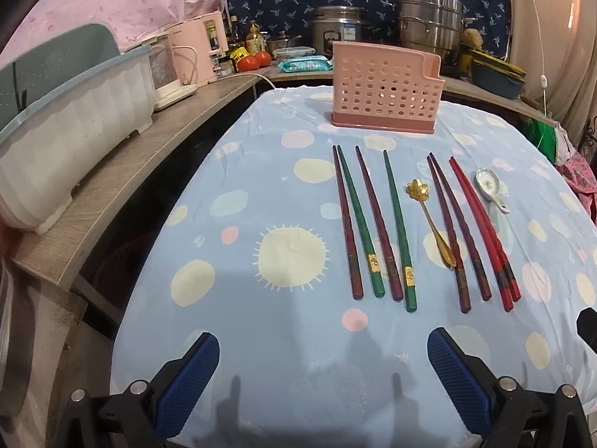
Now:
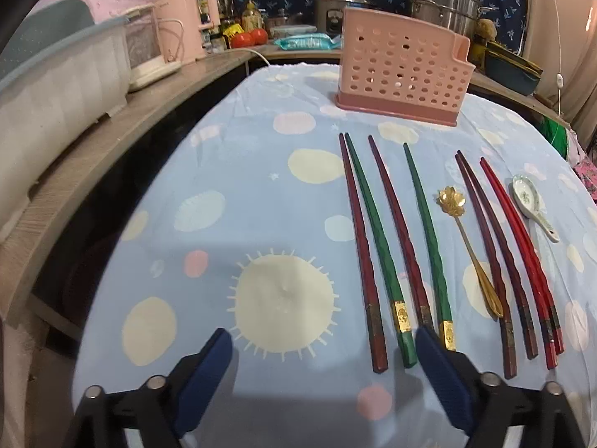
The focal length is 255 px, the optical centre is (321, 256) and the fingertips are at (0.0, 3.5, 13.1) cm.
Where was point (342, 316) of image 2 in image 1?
[332, 264]
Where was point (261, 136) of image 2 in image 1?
[272, 150]
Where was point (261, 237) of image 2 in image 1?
[275, 217]
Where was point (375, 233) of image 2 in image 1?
[356, 212]
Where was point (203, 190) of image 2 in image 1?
[231, 190]
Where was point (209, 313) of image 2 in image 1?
[240, 266]
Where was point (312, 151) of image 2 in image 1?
[312, 160]
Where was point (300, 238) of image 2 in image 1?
[303, 217]
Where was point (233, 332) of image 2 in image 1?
[257, 277]
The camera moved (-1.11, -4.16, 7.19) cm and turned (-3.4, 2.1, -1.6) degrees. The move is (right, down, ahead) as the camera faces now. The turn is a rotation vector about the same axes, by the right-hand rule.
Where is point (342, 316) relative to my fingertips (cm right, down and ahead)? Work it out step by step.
Same point in image 1: (332, 264)
Lens distortion: small
With the camera's turn undone = (332, 264) rotated by (3.4, -2.1, 1.6) degrees = (323, 249)
Disparity in y = 249 − 316 = -67 px
Pixels from centre = 249 − 256 = -7 px
Depth = (focal length × move down − pixels from centre × move ahead) ÷ disparity = (255 × (-4.16) − (-7) × 7.19) ÷ (-67) = (-1060.8 − (-50.33)) ÷ (-67) = -1010.47 ÷ (-67) = 15.1 cm
Right of the camera = (x − centre x) × depth ÷ focal length = (342 − 321) × 15.1 ÷ 255 = 1.2 cm
Down from the camera = (y − centre y) × depth ÷ focal length = (316 − 256) × 15.1 ÷ 255 = 3.6 cm
Offset = (right, down, depth) − fingertips = (1.2, 3.6, 15.1) − (0.0, 3.5, 13.1) = (1.2, 0.1, 2.0) cm
Between the fingers? no
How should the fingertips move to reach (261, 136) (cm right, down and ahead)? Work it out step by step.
Same point in image 1: (272, 150)
Lens distortion: too large to triangulate
Depth by eye ≈ 25.3 cm
Right of the camera ≈ -6.5 cm
Down from the camera ≈ -13.2 cm
Offset = (right, down, depth) − fingertips = (-6.5, -13.2, 25.3) − (0.0, 3.5, 13.1) = (-6.5, -16.7, 12.2) cm
Between the fingers? no
